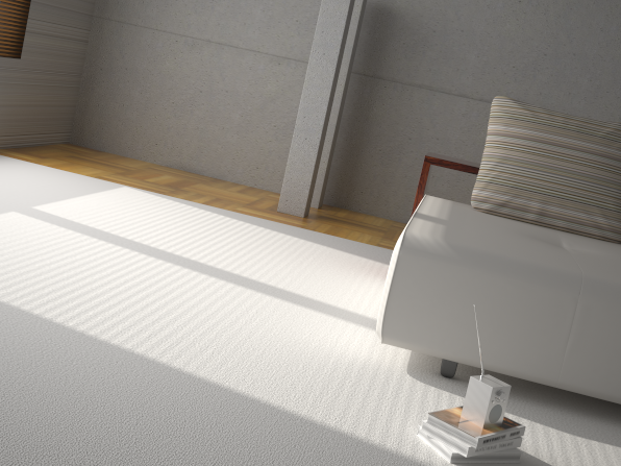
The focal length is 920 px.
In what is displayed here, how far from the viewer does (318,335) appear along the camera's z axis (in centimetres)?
374

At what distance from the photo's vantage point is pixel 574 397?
11.9 ft

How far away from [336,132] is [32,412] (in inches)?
193

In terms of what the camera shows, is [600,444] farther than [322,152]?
No

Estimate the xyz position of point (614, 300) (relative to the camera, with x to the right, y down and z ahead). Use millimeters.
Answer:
(1091, 243, 3298)

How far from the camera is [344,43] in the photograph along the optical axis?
21.3 feet

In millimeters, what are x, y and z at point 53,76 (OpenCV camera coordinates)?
(-2015, -1229, 7234)

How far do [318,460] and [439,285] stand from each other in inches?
41.5

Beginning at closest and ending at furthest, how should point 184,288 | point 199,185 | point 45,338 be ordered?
point 45,338 < point 184,288 < point 199,185

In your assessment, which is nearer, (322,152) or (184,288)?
(184,288)

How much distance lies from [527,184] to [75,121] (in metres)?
4.51

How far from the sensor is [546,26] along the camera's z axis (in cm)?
701

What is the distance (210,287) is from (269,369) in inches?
39.3

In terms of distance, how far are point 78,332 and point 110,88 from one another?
16.0 feet

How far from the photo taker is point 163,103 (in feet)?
25.0

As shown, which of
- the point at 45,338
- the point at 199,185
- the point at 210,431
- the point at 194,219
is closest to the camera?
the point at 210,431

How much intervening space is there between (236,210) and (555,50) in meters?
2.81

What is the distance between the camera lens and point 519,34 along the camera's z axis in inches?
278

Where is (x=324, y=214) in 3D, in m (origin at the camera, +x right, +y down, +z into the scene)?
(0.11, -0.14, 6.97)

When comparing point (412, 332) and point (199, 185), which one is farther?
point (199, 185)

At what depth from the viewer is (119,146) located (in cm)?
775

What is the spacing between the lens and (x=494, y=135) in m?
4.75

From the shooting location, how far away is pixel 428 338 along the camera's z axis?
11.3 feet
